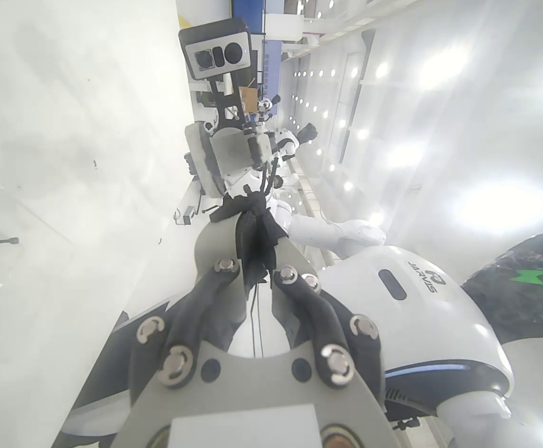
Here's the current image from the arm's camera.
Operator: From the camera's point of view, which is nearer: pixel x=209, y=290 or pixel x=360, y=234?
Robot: pixel x=209, y=290
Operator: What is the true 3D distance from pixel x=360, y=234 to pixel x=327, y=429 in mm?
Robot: 599 mm
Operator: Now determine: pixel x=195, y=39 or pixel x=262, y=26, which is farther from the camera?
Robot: pixel x=262, y=26
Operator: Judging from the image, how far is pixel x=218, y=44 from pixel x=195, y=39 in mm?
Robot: 22 mm
